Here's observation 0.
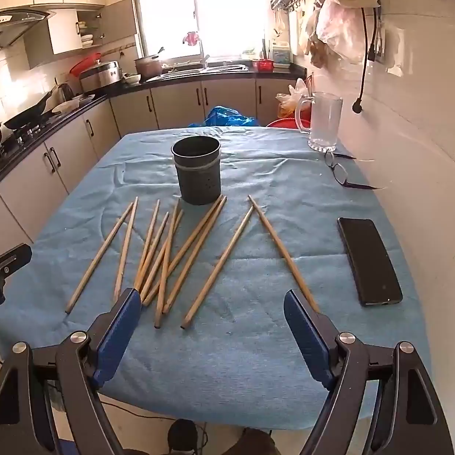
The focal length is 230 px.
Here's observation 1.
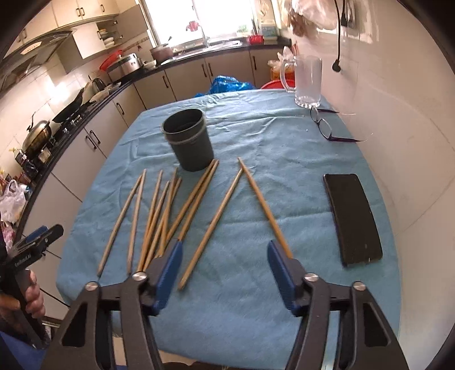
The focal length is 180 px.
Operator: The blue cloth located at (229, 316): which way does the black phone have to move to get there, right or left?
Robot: left
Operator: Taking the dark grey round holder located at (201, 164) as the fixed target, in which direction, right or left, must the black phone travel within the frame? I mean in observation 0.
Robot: left
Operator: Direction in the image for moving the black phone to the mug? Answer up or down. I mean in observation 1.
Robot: up
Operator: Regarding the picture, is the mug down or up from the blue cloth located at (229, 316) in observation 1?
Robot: up
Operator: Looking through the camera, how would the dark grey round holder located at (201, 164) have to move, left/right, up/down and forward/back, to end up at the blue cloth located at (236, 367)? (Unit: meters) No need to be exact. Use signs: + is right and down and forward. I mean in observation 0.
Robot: [+0.04, +0.25, -0.13]
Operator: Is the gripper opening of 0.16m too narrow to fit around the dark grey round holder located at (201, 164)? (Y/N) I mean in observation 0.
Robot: N
